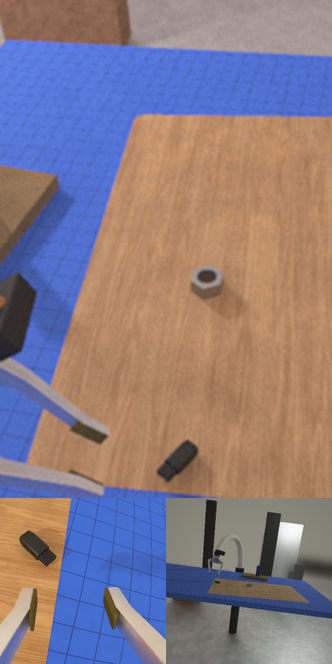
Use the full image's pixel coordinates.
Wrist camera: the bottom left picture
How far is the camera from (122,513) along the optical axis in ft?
0.815

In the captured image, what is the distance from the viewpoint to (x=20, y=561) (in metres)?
0.188

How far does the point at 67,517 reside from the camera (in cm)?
22.2

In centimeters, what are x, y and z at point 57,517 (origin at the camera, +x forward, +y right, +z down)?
(21.8, -2.8, -7.1)

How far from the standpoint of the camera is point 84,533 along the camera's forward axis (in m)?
0.220

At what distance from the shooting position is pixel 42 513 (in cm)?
21.5

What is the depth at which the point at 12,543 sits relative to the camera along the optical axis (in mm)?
192

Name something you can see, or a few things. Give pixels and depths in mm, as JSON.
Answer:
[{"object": "plug", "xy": [37, 547], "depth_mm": 184}]

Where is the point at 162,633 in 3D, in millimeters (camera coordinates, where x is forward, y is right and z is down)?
(202, 85, 56)

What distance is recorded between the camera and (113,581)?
208 mm

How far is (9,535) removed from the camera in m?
0.194
